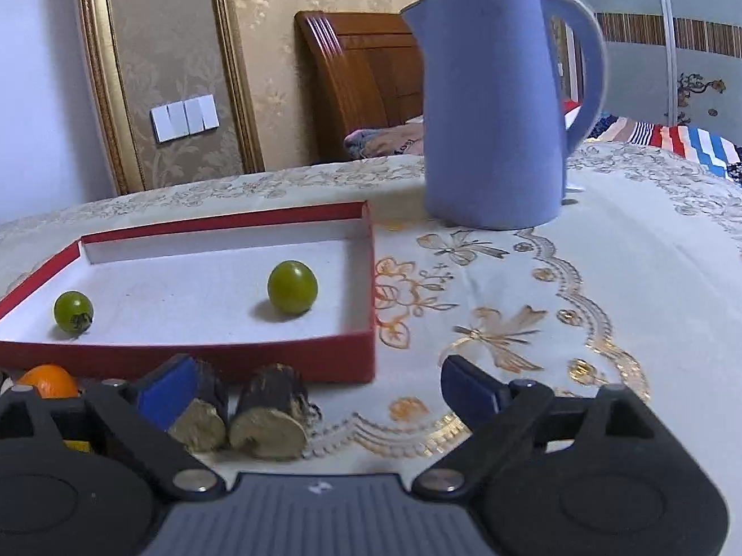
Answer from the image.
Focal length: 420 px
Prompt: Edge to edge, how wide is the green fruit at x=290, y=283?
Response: 34 mm.

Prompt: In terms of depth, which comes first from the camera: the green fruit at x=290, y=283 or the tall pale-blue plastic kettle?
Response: The green fruit.

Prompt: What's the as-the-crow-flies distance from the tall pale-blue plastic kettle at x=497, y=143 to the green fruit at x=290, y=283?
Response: 219 mm.

